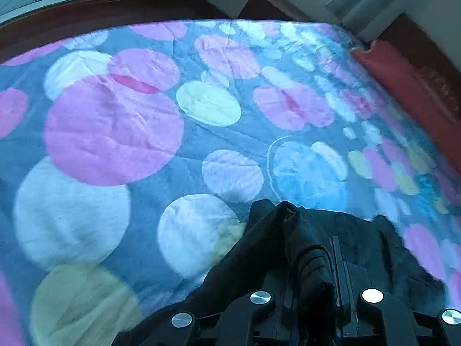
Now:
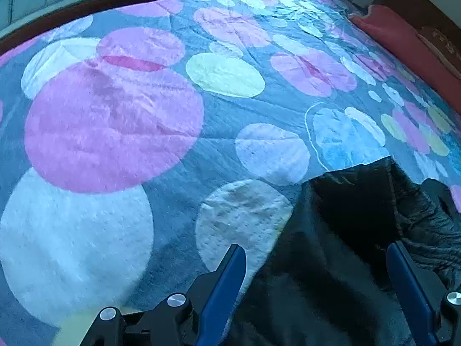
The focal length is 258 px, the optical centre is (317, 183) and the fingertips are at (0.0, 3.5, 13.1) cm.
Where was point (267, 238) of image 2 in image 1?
[211, 240]
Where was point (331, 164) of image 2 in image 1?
[282, 190]
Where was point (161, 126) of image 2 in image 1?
[148, 142]
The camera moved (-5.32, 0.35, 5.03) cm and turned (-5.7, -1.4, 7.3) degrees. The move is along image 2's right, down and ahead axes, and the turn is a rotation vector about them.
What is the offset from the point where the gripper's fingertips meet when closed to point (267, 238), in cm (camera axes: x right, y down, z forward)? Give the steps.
Match in image 1: (211, 240)
Lens distortion: too large to triangulate
Depth ~ 18.5 cm
Right of the camera ~ -3.7 cm
Down from the camera ~ 4.1 cm
From the fingertips = (right, down, depth) - fingertips = (-3.7, 4.1, 18.5) - (0.0, 3.5, 13.1) = (-3.7, 0.6, 5.4) cm
Between the fingers? no
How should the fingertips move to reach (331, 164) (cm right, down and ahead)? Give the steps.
Match in image 1: (282, 190)
Lens distortion: small
With the camera's turn undone = (282, 190) rotated by (5.7, 1.4, -7.3) degrees = (288, 168)
Shift in x = 288 - 331 = -43 px
Pixels from centre = 288 - 317 = -29 px
Depth = (focal length * move right - pixels from centre * move ahead) / shift = (258 * (-5.32) - (-29) * 5.03) / (-43) = (-1372.56 - (-145.87)) / (-43) = -1226.69 / (-43) = 28.5 cm
Right of the camera = (x - centre x) * depth / focal length = (331 - 317) * 28.5 / 258 = 1.5 cm
Down from the camera = (y - centre y) * depth / focal length = (164 - 183) * 28.5 / 258 = -2.1 cm
From the fingertips = (right, down, depth) - fingertips = (1.5, -2.1, 28.5) - (0.0, 3.5, 13.1) = (1.5, -5.6, 15.4) cm
Between the fingers? no
